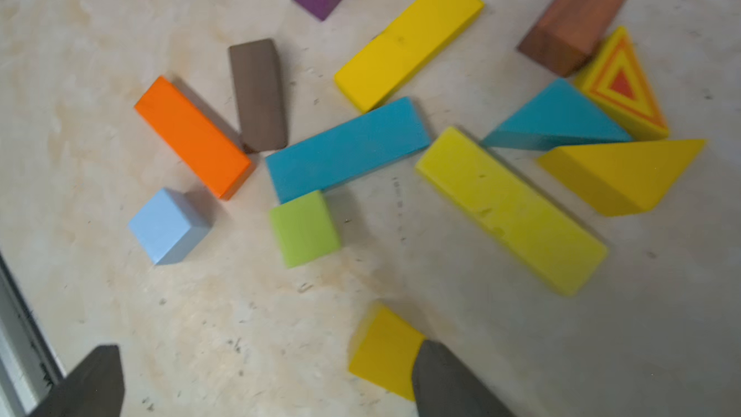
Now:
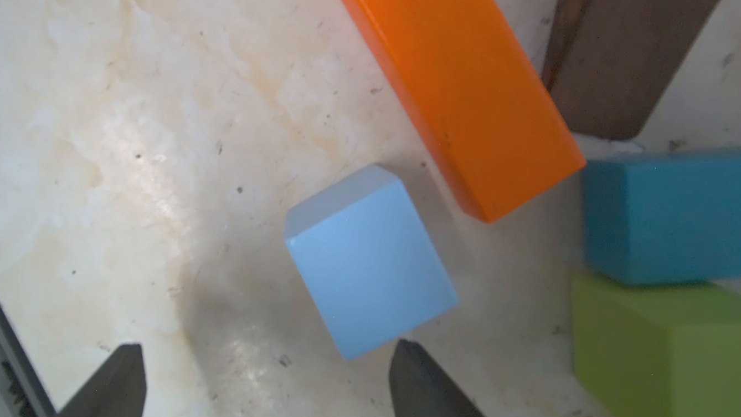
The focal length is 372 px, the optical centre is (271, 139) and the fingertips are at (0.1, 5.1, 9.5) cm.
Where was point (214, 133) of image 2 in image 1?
[119, 202]
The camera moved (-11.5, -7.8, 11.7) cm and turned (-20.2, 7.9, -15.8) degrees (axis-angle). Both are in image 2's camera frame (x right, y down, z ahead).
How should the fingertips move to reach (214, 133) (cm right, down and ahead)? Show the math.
In image 1: (119, 202)
Lens distortion: small
With the camera's turn undone = (119, 202) rotated by (20.2, -7.9, 15.8) degrees = (57, 15)
Parallax in x = 57 − 214 = -157 px
Pixels from centre = 57 − 271 = -214 px
Depth = (focal length × move right − pixels from centre × move ahead) ÷ parallax = (372 × (-11.5) − (-214) × 11.7) ÷ (-157) = (-4278 − (-2503.8)) ÷ (-157) = -1774.2 ÷ (-157) = 11.3 cm
Right of the camera = (x − centre x) × depth ÷ focal length = (214 − 271) × 11.3 ÷ 372 = -1.7 cm
Down from the camera = (y − centre y) × depth ÷ focal length = (133 − 139) × 11.3 ÷ 372 = -0.2 cm
From the fingertips = (right, down, depth) − fingertips = (-1.7, -0.2, 11.3) − (0.1, 5.1, 9.5) = (-1.8, -5.3, 1.8) cm
Between the fingers? no
